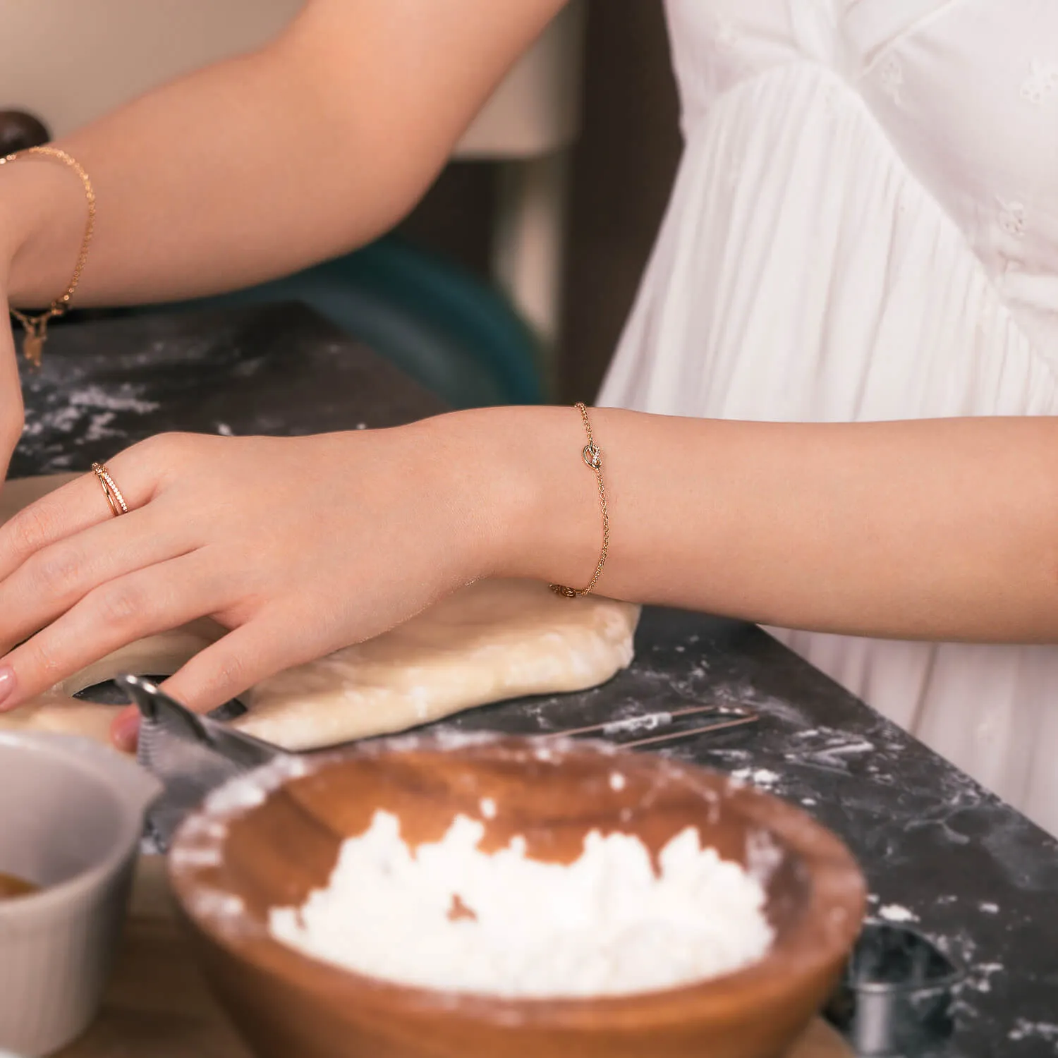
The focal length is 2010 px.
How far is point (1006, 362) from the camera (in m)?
0.688
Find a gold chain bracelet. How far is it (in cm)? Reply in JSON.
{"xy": [596, 467], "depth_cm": 61.0}
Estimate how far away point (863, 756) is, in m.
0.562
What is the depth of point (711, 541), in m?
0.612
